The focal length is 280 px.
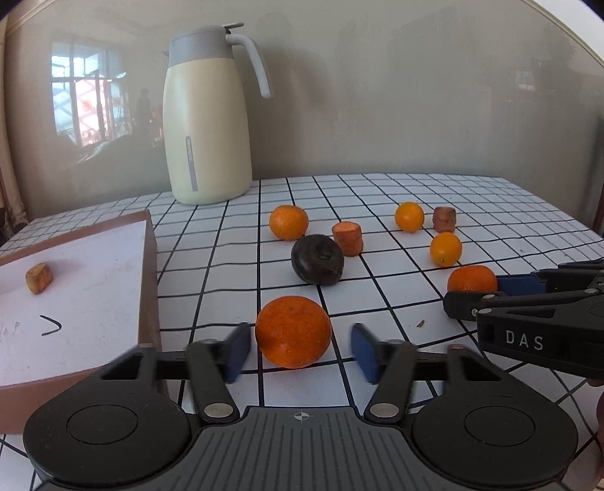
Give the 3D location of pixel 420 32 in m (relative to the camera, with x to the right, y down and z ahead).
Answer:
(0.238, -0.455, 0.391)

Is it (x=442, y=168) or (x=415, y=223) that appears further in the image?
(x=442, y=168)

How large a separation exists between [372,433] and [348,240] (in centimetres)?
21.0

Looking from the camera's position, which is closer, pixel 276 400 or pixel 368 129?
pixel 276 400

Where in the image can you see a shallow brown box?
(149, 264)

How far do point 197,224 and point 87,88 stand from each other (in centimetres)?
43.3

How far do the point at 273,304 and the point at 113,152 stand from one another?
0.531 meters

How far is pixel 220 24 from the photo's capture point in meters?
0.359

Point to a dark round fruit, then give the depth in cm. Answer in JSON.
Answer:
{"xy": [318, 259], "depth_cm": 21.2}

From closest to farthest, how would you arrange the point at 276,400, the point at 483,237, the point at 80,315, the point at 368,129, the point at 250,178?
the point at 276,400
the point at 80,315
the point at 483,237
the point at 250,178
the point at 368,129

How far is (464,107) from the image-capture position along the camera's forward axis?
477mm

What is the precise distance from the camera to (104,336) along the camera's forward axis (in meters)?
0.170

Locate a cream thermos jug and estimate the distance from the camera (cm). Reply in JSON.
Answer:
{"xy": [206, 128], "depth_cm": 34.0}

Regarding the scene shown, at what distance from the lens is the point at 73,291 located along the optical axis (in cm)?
21.1

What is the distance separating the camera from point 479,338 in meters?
0.111

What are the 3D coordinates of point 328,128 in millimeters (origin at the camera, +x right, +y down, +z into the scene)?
(50, -246, 488)

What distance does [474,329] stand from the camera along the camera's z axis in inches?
6.62

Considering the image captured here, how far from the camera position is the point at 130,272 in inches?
9.46

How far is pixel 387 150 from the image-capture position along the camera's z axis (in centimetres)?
51.8

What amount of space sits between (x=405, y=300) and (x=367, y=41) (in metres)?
0.485
